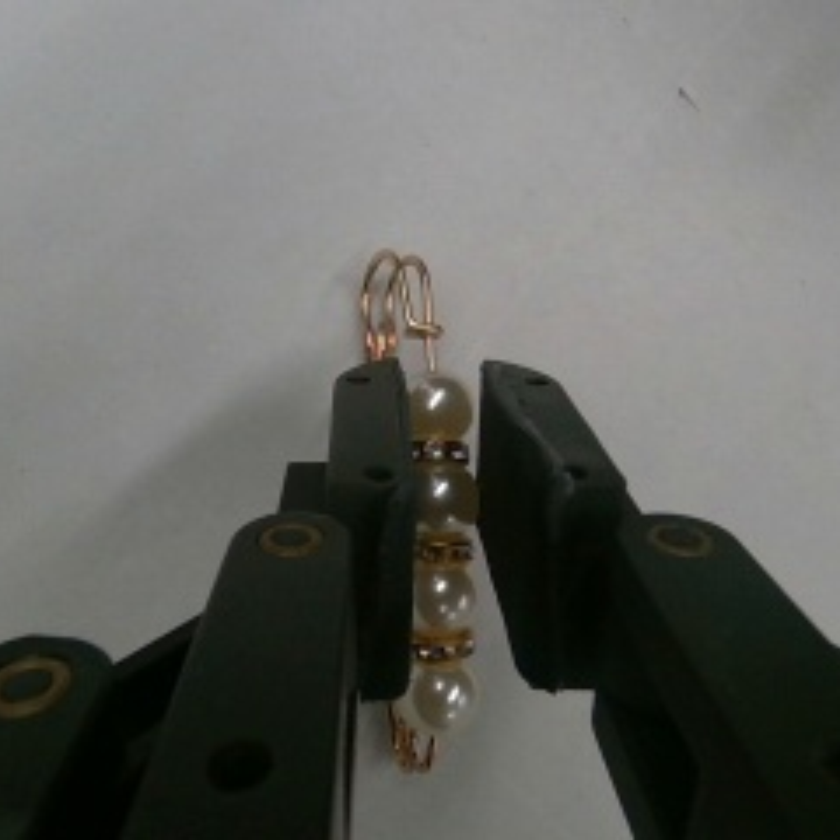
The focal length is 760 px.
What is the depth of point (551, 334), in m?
0.129
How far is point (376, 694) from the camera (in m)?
0.085
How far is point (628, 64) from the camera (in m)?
0.143
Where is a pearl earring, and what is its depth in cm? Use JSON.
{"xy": [432, 708], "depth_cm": 9.6}
